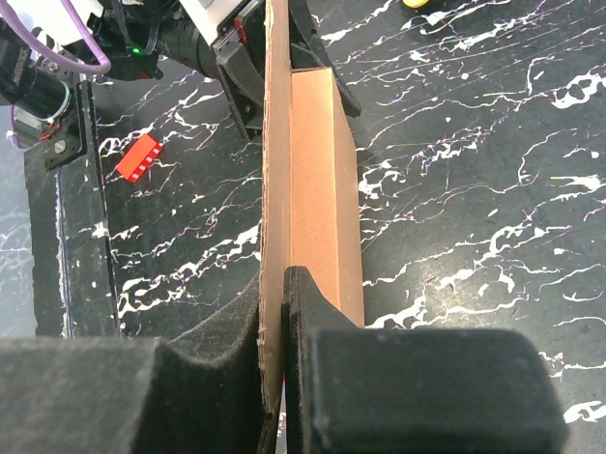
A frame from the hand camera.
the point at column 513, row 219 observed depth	330 mm
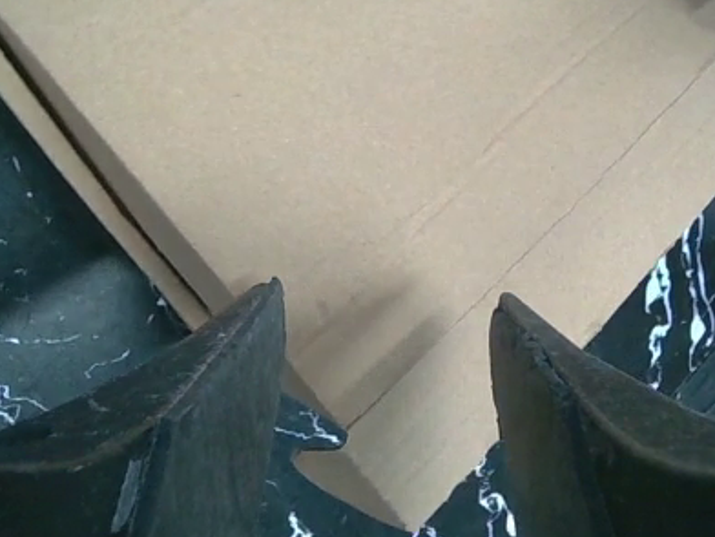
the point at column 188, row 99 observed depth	148 mm
